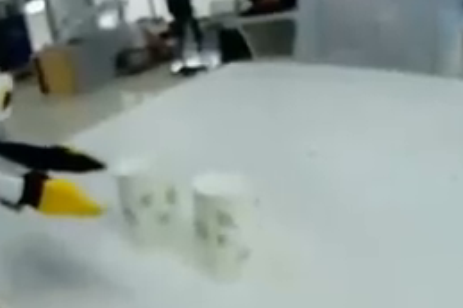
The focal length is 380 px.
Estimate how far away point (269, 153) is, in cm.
54.5
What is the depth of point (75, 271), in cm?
38.4
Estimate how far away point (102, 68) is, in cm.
496.4
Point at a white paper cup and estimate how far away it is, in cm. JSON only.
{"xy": [222, 197], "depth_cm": 29.9}
